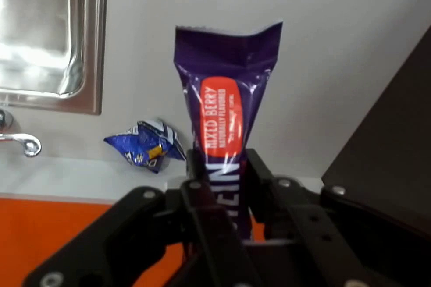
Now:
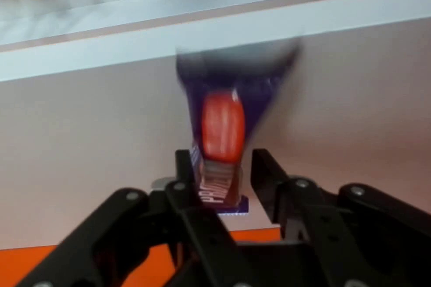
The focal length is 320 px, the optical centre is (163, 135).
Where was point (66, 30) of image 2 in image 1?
[15, 185]
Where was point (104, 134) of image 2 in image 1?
out of view
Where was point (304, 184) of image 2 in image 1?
on the gripper
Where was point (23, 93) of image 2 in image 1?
out of view
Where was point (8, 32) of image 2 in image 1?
out of view
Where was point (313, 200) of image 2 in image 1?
on the gripper
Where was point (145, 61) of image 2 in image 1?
out of view
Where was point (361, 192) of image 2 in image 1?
on the gripper
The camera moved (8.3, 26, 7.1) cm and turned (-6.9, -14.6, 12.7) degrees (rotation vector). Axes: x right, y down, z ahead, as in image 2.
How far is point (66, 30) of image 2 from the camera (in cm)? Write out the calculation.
Match in image 1: (15, 185)
Lens distortion: small
With the camera's turn undone = (15, 185) rotated by (6.9, 14.6, -12.7) degrees = (115, 164)
Parallax in y = 164 - 30 = 134 px
Pixels from centre = 164 - 135 = 29 px
Depth = (focal length * move down - pixels from centre * move ahead) / parallax = (320 * 26 - 29 * 7.1) / 134 = (8320 - 205.9) / 134 = 8114.1 / 134 = 60.6 cm
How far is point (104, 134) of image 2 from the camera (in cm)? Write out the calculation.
Match in image 1: out of view, so can't triangulate
Depth by eye ~ 18.0 cm
